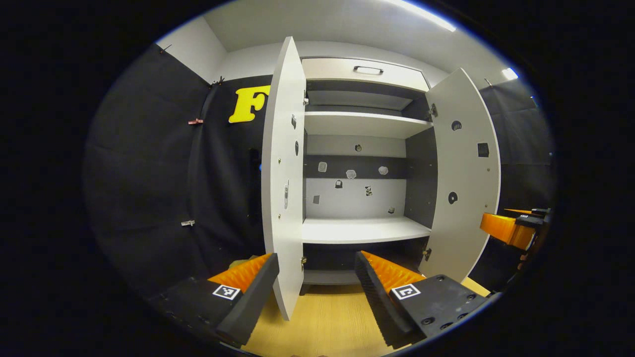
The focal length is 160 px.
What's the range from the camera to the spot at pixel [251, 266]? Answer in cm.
11.6 centimeters
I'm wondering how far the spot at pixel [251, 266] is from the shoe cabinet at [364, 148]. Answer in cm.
74.0 centimeters
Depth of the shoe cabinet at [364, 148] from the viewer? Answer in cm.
73.9 centimeters
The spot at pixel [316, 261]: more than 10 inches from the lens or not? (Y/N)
Y
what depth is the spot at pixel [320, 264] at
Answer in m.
0.623 meters
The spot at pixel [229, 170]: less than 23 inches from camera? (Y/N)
N
